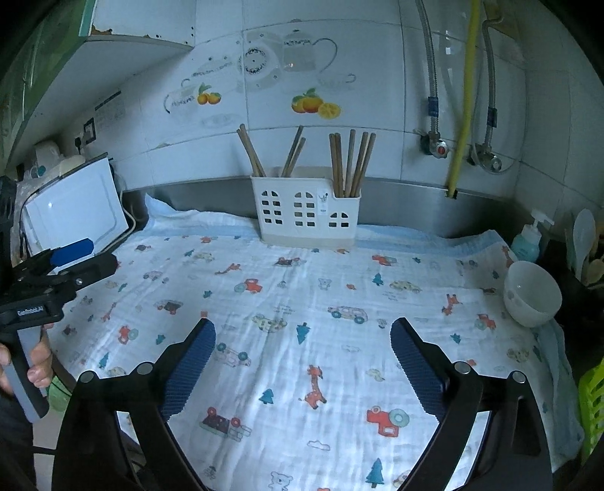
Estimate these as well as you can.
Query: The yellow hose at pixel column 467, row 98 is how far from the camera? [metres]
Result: 0.275 m
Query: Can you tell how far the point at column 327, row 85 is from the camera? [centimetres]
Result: 36.6 cm
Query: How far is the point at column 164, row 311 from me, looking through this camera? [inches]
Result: 12.6 in
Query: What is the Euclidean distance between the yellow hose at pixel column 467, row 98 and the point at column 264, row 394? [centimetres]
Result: 57.7 cm
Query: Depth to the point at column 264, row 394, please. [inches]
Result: 8.6 in
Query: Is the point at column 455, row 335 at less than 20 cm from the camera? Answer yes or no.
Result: No
